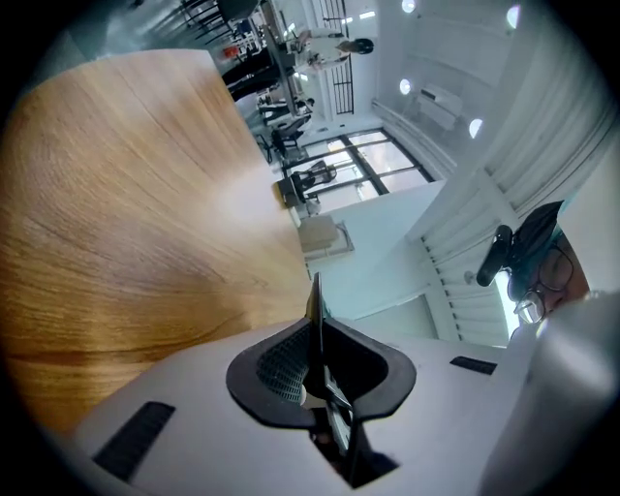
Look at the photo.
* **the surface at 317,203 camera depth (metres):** 3.15
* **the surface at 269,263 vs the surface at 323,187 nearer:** surface at 269,263
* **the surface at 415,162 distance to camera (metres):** 3.67
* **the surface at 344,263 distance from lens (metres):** 2.79
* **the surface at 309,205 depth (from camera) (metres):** 3.05
